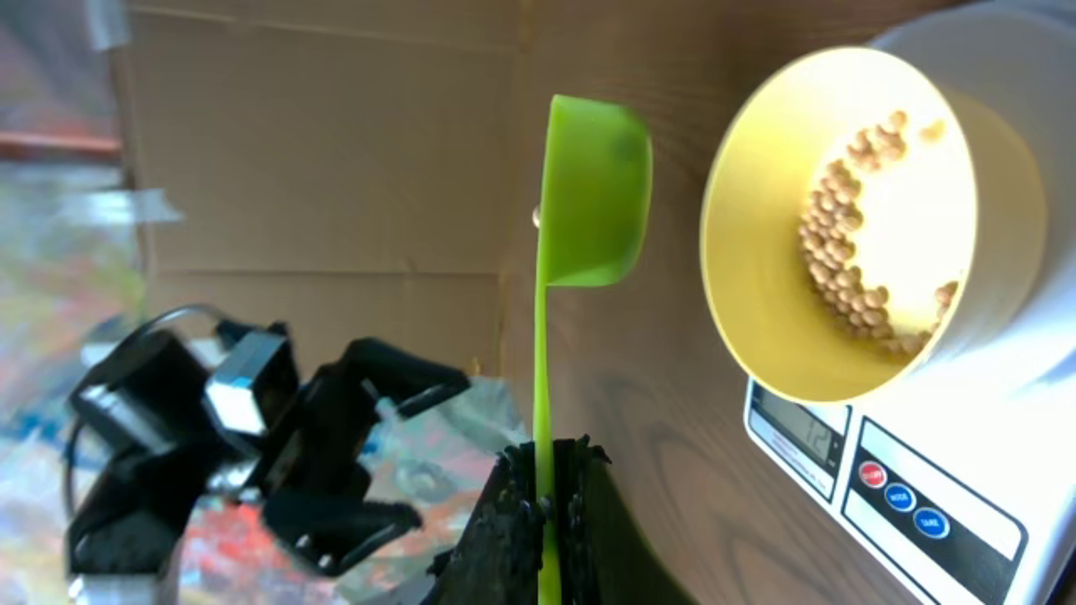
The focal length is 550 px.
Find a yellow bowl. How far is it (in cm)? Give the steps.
Position in the image: (954, 219)
Edges: (776, 393), (945, 89)
Size in pixels = √((945 − 776)² + (393 − 89)²) = 348 px
Physical size ≈ 10.9 cm
Depth = focal length × physical size / size in pixels = 550 × 10.9 / 348 = 17.2 cm
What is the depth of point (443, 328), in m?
1.04
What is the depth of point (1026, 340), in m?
0.16
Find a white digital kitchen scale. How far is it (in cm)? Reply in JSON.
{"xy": [935, 468], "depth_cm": 20.5}
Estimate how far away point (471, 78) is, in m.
0.89
